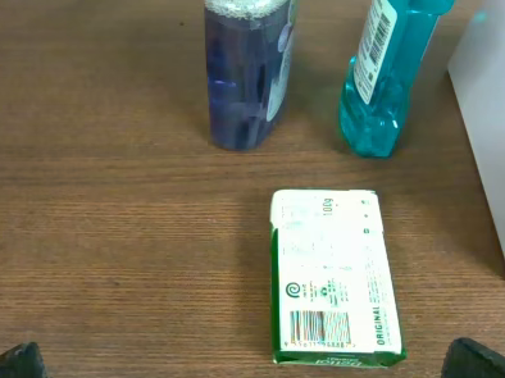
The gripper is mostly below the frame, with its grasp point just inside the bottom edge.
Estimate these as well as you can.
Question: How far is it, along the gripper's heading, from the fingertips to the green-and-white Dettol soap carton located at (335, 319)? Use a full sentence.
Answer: Depth-wise, along the approach, the green-and-white Dettol soap carton lies in front of the fingers by 2.9 inches.

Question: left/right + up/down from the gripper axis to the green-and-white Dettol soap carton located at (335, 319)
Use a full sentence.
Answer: The sideways and vertical offset from the gripper's axis to the green-and-white Dettol soap carton located at (335, 319) is 1.5 inches to the right and 1.9 inches down.

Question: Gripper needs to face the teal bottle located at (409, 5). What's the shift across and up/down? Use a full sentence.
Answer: You point straight at the teal bottle after moving 3.0 inches to the right and 3.0 inches up.

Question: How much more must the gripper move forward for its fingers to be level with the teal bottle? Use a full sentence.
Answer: The along-axis distance from the fingertips to the teal bottle works out to 5.9 inches.

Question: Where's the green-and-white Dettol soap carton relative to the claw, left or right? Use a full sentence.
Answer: The side of the gripper that the green-and-white Dettol soap carton is on is the right.

